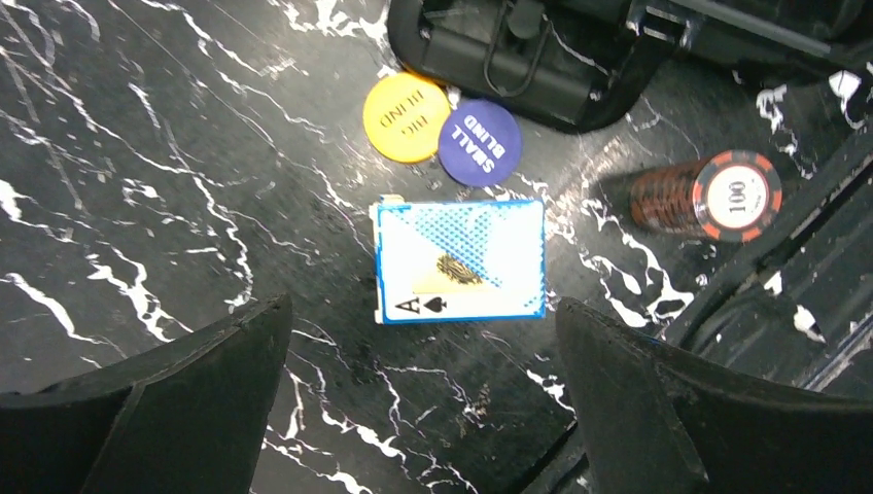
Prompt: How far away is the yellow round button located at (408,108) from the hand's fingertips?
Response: about 13.9 cm

